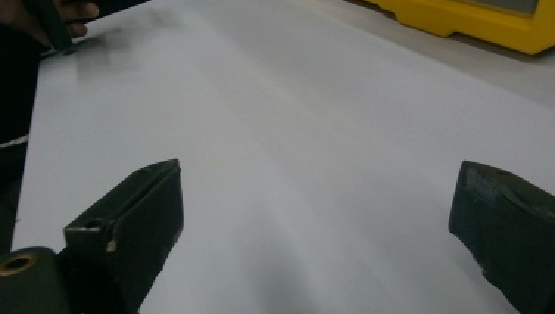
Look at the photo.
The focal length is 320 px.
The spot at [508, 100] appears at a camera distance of 18.9 centimeters.
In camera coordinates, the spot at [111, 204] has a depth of 7.0 centimeters.
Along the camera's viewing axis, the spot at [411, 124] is 19.4 centimeters out.
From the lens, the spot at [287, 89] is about 25.2 centimeters away.
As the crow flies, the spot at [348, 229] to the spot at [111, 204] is 11.2 centimeters.
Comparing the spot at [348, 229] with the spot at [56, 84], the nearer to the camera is the spot at [348, 229].
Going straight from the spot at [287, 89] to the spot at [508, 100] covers 14.7 centimeters.
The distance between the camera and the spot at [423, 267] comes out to 13.2 centimeters.
